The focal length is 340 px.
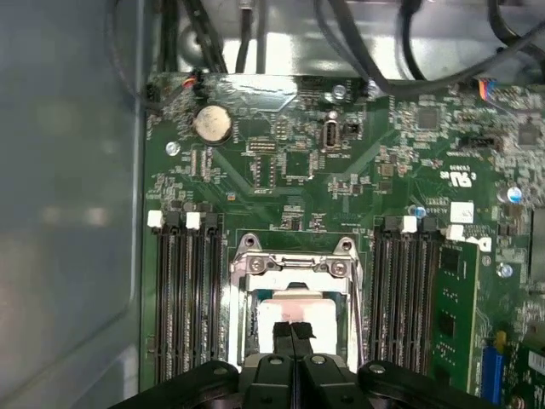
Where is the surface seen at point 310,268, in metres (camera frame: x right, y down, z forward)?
(0.022, 0.034, 0.190)

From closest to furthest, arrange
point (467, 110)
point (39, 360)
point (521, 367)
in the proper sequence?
point (39, 360)
point (521, 367)
point (467, 110)

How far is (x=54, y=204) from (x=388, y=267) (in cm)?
16.7

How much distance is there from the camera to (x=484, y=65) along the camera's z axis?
0.180 meters

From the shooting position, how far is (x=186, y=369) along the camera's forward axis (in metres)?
0.195

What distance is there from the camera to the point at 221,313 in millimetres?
196

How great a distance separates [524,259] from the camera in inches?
7.66

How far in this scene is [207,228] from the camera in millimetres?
185

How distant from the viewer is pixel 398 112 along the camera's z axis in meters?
0.193

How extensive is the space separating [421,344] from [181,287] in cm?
14.3

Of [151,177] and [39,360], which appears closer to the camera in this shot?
[39,360]

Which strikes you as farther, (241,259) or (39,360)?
(241,259)

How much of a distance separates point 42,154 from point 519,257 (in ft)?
0.792

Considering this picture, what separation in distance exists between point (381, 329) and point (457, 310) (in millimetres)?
43

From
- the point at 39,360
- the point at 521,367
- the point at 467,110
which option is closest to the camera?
the point at 39,360

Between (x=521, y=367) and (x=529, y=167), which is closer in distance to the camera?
(x=521, y=367)

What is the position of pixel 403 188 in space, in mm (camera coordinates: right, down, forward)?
(76, -11, 194)

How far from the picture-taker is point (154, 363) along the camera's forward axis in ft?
0.645

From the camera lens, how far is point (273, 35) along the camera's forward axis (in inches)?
8.15

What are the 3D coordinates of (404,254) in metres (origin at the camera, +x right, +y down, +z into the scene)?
(0.076, 0.026, 0.192)

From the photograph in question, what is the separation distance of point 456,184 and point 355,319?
0.320 ft

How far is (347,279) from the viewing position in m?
0.190

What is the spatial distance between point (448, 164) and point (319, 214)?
0.080 metres
